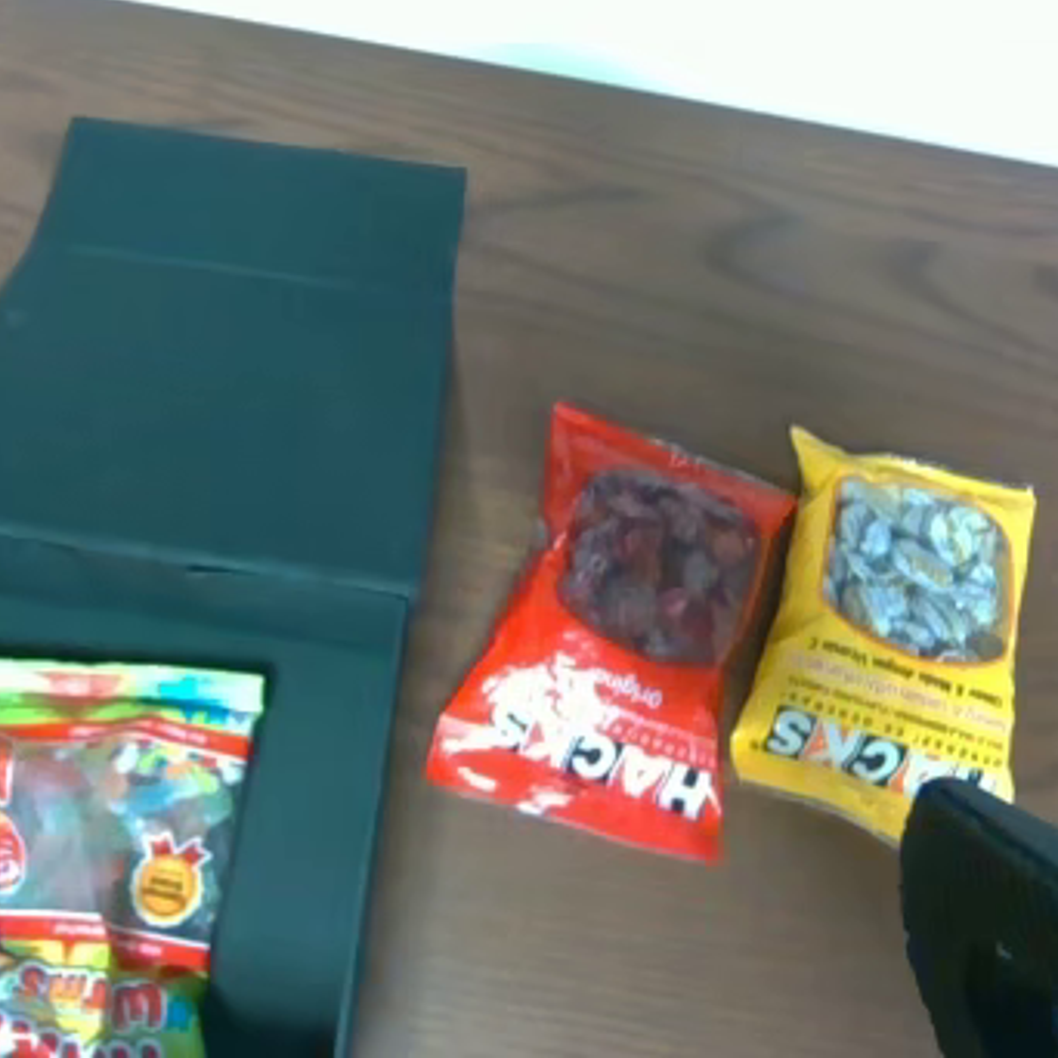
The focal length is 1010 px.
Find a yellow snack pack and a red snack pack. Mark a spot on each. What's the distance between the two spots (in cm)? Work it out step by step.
Yellow snack pack: at (880, 706), depth: about 39.1 cm
Red snack pack: at (576, 731), depth: about 38.7 cm
Gap in the image plane: about 12.0 cm
Depth gap = 39.1 - 38.7 = 0.4 cm
Total distance = sqrt(gap in the image plane^2 + depth gap^2) = sqrt(12.0^2 + 0.4^2) = 12.0 cm
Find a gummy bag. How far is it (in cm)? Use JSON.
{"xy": [69, 759], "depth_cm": 37.1}
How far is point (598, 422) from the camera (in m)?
0.430
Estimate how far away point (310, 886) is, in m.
0.381
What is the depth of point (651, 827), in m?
0.381
